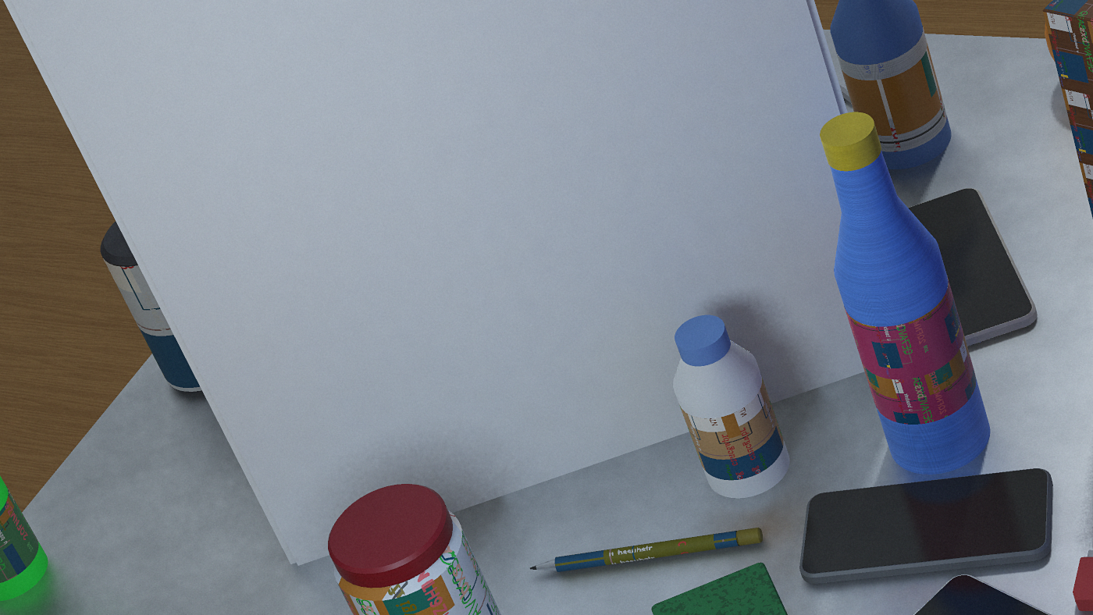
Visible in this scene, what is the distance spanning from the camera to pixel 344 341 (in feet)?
5.358

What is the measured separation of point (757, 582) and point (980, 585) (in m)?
0.122

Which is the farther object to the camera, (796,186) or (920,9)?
(920,9)

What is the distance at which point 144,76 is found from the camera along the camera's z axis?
1.511 m

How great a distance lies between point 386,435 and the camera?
1678 mm

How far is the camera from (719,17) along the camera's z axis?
1.543 meters

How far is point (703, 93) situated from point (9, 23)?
2716 millimetres

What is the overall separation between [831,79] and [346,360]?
1.077ft

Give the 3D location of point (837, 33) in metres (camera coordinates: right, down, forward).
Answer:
(0.188, -0.178, 1.803)

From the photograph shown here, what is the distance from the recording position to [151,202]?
5.113 feet

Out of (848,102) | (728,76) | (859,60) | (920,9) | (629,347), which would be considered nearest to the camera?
(728,76)

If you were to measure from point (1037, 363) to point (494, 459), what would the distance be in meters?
0.333

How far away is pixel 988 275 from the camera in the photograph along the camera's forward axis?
5.658ft

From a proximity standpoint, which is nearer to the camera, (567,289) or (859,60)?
(567,289)

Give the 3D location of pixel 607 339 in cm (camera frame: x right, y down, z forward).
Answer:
(3.6, 1.9, 166.1)

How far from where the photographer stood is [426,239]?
62.98 inches

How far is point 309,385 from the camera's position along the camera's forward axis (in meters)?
1.648
